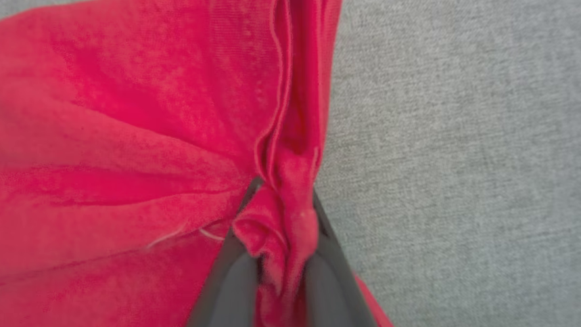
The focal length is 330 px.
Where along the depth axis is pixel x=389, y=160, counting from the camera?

4.7 inches

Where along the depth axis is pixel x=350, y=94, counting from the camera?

4.7 inches

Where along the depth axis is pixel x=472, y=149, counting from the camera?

4.7 inches

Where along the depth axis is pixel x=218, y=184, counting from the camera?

4.2 inches

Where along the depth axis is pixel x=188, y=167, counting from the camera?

4.1 inches

